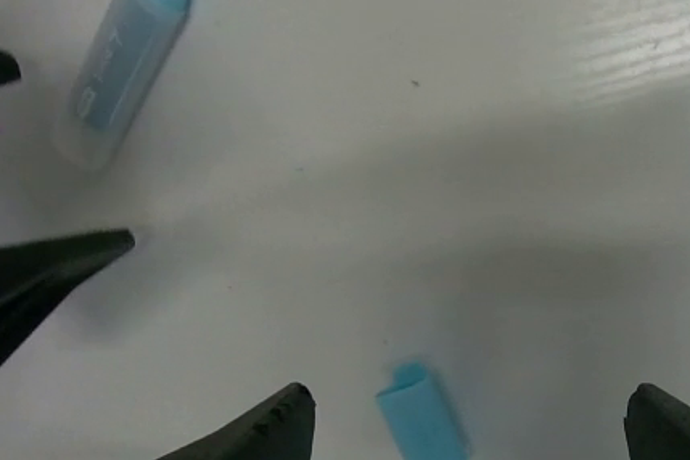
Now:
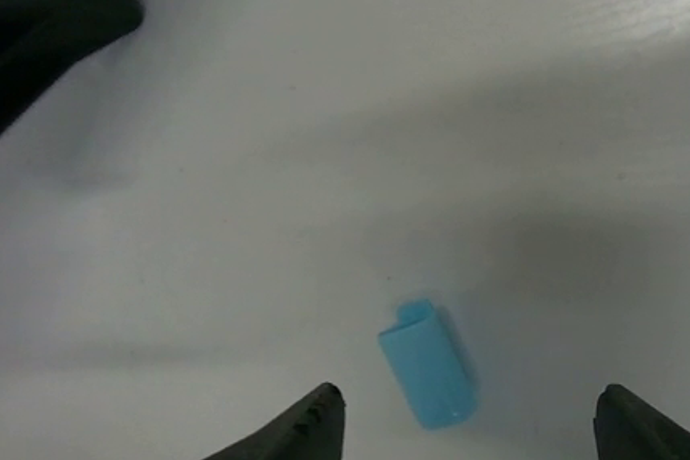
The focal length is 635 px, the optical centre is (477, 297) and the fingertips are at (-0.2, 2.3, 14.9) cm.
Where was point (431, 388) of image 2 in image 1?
[425, 445]
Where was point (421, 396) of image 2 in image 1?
[415, 452]
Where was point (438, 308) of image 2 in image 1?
[432, 370]
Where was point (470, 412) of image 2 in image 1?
out of view
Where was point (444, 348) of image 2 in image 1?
[438, 408]
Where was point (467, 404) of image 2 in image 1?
out of view
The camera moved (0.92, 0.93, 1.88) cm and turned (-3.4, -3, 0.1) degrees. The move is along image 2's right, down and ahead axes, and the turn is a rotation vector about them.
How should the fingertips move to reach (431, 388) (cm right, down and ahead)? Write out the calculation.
In image 1: (425, 445)
Lens distortion: small
With the camera's turn undone = (425, 445) rotated by (3.4, 3, -0.1) degrees = (459, 405)
Disparity in x = 459 - 431 = 28 px
Pixels from centre = 459 - 477 = -18 px
Depth = (focal length * move right - pixels from centre * move ahead) / disparity = (635 * 0.92 - (-18) * 1.88) / 28 = (584.2 - (-33.84)) / 28 = 618.04 / 28 = 22.1 cm
Right of the camera = (x - centre x) * depth / focal length = (431 - 477) * 22.1 / 635 = -1.6 cm
Down from the camera = (y - centre y) * depth / focal length = (388 - 297) * 22.1 / 635 = 3.2 cm
Offset = (right, down, depth) - fingertips = (-1.6, 3.2, 22.1) - (-0.2, 2.3, 14.9) = (-1.4, 0.9, 7.2) cm
Would the fingertips close on that exact spot? no
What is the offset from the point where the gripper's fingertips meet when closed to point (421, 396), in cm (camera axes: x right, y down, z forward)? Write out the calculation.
In image 1: (415, 452)
Lens distortion: small
With the camera's turn undone = (415, 452) rotated by (3.4, 3, -0.1) degrees = (449, 412)
Disparity in x = 449 - 421 = 28 px
Pixels from centre = 449 - 477 = -28 px
Depth = (focal length * move right - pixels from centre * move ahead) / disparity = (635 * 0.92 - (-28) * 1.88) / 28 = (584.2 - (-52.64)) / 28 = 636.84 / 28 = 22.7 cm
Right of the camera = (x - centre x) * depth / focal length = (421 - 477) * 22.7 / 635 = -2.0 cm
Down from the camera = (y - centre y) * depth / focal length = (396 - 297) * 22.7 / 635 = 3.5 cm
Offset = (right, down, depth) - fingertips = (-2.0, 3.5, 22.7) - (-0.2, 2.3, 14.9) = (-1.8, 1.2, 7.8) cm
Would the fingertips close on that exact spot? no
